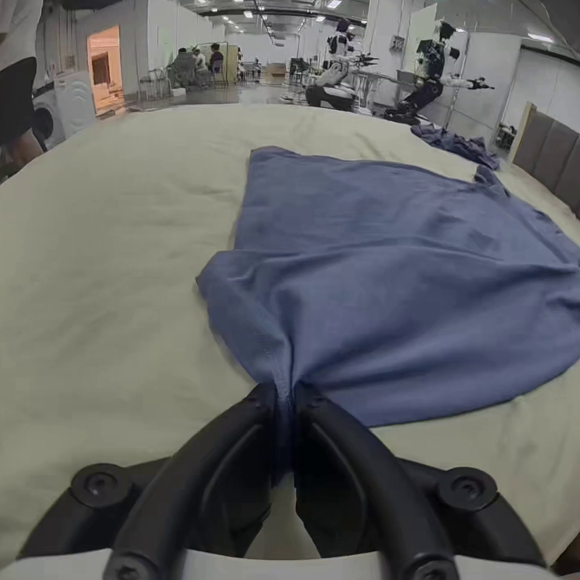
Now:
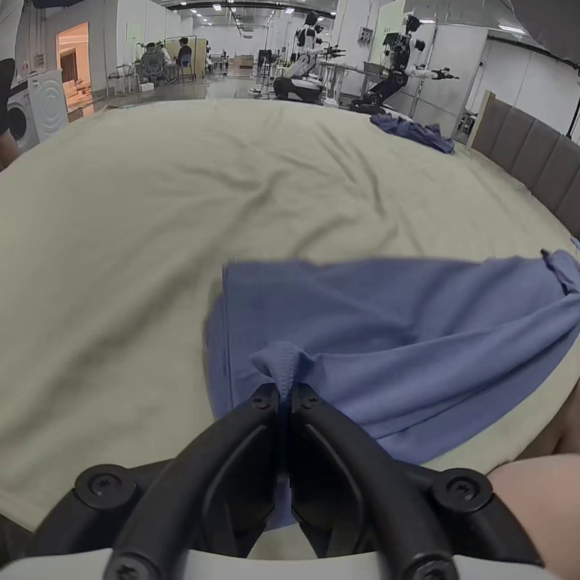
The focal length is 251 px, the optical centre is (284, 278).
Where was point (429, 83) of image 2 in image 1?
[464, 93]
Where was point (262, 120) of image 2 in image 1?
[294, 126]
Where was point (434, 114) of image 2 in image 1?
[470, 126]
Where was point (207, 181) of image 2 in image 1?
[217, 206]
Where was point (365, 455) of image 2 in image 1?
on the gripper
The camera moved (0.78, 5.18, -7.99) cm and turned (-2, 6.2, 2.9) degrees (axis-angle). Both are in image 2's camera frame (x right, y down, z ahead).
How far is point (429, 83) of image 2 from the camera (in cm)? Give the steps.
Same point in image 1: (464, 93)
Lens distortion: too large to triangulate
Depth by eye ≈ 229.5 cm
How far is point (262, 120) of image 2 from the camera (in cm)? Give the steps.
Same point in image 1: (294, 126)
Lens distortion: too large to triangulate
Depth by eye ≈ 55.6 cm
